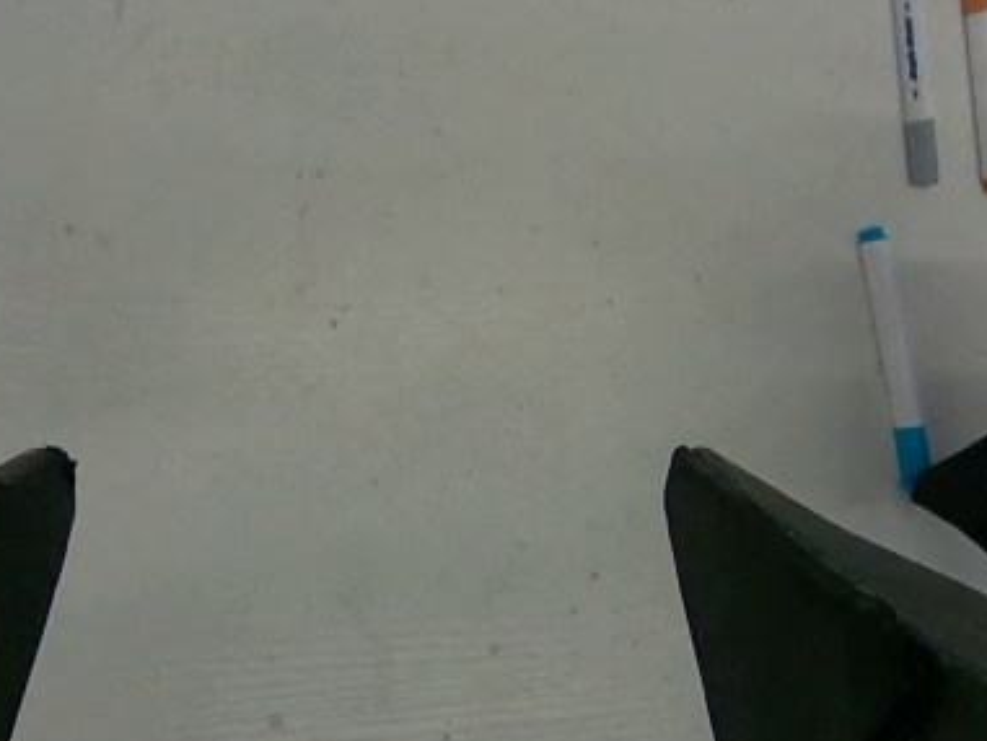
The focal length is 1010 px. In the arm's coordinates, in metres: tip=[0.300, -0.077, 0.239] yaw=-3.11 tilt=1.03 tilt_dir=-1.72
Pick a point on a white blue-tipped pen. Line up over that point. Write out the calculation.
White blue-tipped pen: at (871, 242)
Going straight down, the gripper lands at: (223, 456)
Offset right in the image ≈ 0.294 m
Offset up in the image ≈ 0.098 m
Image right, in the arm's axes = (cos(yaw), sin(yaw)) = (cos(-3.11), sin(-3.11)) = (-1.000, -0.032)
Image up, in the arm's axes = (-sin(yaw), cos(yaw)) = (0.032, -1.000)
Move = offset right · image right + offset up · image up = 0.294 · (-1.000, -0.032) + 0.098 · (0.032, -1.000) = (-0.291, -0.107) m
New position = tip + move = (0.300, -0.077) + (-0.291, -0.107) = (0.009, -0.184) m
Distance to move = √((-0.291)² + (-0.107)²) = 0.310 m
Lined up before moving (within 0.02 m)? 0.310 ≥ 0.02, so no
